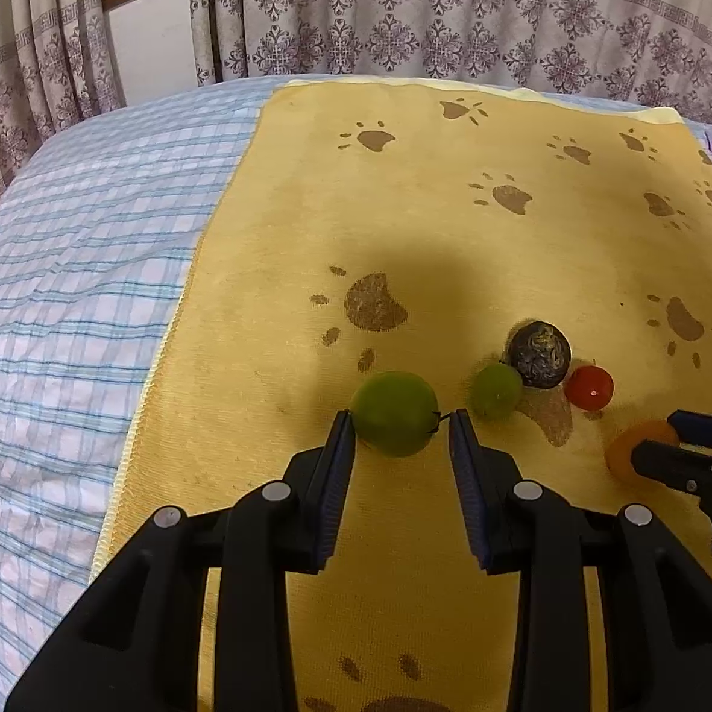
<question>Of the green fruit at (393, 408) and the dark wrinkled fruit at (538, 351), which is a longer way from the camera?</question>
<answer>The dark wrinkled fruit</answer>
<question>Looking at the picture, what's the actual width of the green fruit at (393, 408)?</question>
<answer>Roughly 0.030 meters</answer>
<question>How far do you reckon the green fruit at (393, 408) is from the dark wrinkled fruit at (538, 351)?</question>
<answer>Roughly 0.119 meters</answer>
